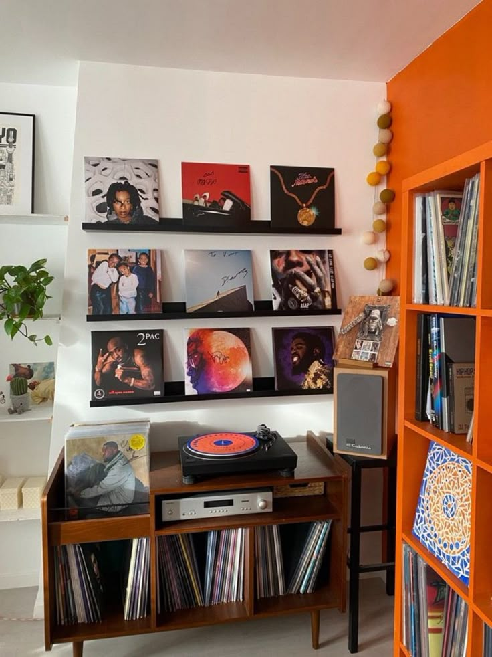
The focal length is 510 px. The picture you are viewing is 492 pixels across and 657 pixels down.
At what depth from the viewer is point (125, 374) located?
2143 millimetres

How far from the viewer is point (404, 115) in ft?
7.14

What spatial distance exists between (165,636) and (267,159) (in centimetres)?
206

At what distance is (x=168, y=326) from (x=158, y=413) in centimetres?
39

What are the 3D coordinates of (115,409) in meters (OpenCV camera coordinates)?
(-0.56, 0.35, 2.20)

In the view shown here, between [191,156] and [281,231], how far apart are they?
506mm

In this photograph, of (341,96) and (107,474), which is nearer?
(107,474)

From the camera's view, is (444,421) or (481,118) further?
(481,118)

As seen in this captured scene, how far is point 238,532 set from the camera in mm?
1912

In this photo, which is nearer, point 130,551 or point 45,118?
point 130,551

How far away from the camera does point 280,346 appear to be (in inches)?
89.4

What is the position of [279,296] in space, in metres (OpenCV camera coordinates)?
(0.15, -0.14, 2.24)

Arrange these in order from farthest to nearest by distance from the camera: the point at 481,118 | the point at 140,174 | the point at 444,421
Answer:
the point at 140,174 → the point at 481,118 → the point at 444,421

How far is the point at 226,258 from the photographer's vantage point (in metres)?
2.22

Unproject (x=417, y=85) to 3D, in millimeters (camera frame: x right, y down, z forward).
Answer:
(694, -981, 2051)

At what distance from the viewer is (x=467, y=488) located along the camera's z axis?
1.27 m

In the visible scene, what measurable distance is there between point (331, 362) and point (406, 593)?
1038 millimetres

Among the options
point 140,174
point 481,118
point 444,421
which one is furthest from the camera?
point 140,174

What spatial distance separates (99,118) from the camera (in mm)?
2104

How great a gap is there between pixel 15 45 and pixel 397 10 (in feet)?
4.61

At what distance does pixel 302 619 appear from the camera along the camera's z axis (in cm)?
216

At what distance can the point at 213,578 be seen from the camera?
194 cm

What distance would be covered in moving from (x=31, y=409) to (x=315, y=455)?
128 cm
